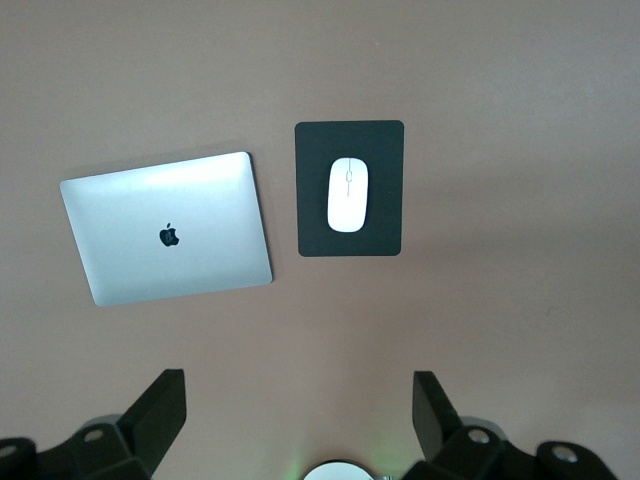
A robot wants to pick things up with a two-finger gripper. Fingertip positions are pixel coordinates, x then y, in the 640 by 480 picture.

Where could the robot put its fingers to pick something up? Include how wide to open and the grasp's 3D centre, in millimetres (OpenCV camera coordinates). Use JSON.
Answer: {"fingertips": [[321, 193], [372, 194]], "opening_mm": 77, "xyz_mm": [37, -77, 600]}

